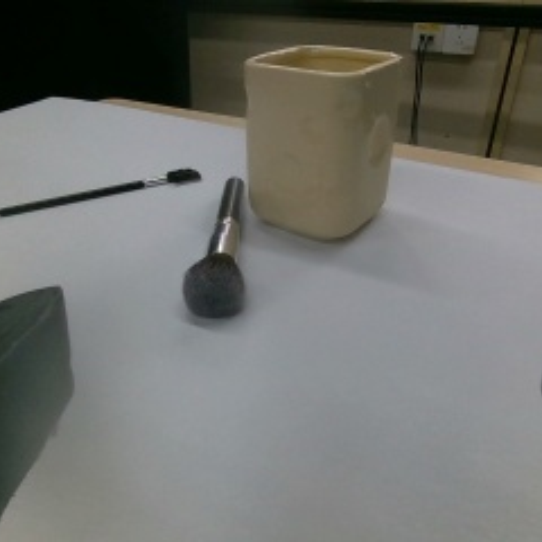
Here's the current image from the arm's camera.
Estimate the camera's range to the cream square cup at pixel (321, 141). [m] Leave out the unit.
0.286
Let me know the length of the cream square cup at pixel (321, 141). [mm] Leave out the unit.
138
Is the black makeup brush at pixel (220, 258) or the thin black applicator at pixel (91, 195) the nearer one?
black makeup brush
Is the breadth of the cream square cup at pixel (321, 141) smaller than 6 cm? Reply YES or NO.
NO
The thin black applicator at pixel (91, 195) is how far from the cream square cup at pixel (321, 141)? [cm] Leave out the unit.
20.7
